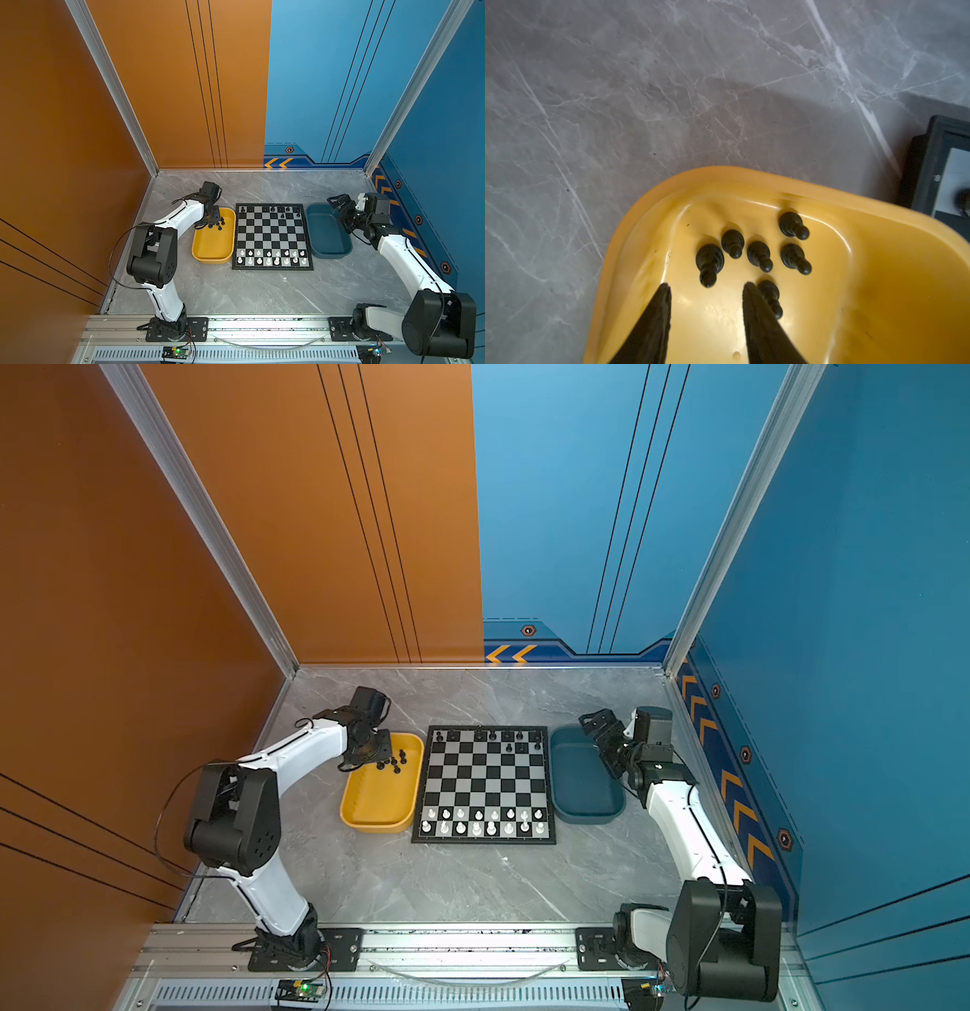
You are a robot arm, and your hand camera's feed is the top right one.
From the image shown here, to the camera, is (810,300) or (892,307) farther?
(810,300)

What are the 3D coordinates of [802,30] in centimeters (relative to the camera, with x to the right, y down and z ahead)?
(5.1, -9.9, 14.5)

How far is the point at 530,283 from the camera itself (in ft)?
0.466

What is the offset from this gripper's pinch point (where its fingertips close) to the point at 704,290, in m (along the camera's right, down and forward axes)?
(-0.007, 0.024, 0.054)

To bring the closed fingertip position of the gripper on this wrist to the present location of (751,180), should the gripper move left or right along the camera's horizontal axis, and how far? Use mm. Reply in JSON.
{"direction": "right", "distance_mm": 19}

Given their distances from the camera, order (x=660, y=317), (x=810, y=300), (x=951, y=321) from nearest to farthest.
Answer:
(x=660, y=317)
(x=951, y=321)
(x=810, y=300)

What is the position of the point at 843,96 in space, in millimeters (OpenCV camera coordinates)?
(80, -56, 150)

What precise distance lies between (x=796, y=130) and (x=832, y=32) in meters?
0.067

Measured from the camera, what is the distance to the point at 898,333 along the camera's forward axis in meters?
0.125

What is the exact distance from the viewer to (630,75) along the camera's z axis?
138 mm

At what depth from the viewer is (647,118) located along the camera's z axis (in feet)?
0.462

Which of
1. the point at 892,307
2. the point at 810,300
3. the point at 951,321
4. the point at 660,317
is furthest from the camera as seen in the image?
the point at 810,300

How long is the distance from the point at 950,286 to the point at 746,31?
0.557 feet

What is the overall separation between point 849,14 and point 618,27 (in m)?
0.161

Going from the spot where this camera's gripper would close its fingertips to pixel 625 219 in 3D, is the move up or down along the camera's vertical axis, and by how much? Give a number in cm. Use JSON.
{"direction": "up", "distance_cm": 3.5}

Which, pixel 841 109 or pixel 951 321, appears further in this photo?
pixel 841 109

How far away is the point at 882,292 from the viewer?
13.7 centimetres

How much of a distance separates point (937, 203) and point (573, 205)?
0.789ft

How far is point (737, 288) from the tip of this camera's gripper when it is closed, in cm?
6.2

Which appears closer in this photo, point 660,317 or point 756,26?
point 660,317

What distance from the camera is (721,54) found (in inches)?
5.59

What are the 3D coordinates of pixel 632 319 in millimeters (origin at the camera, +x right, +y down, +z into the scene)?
(-58, 77, 119)

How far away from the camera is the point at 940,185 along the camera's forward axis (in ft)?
0.447

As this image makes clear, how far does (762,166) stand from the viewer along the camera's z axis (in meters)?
0.149

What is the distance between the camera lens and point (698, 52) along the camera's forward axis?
0.462ft

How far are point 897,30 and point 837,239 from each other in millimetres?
140

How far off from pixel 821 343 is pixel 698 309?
0.092 m
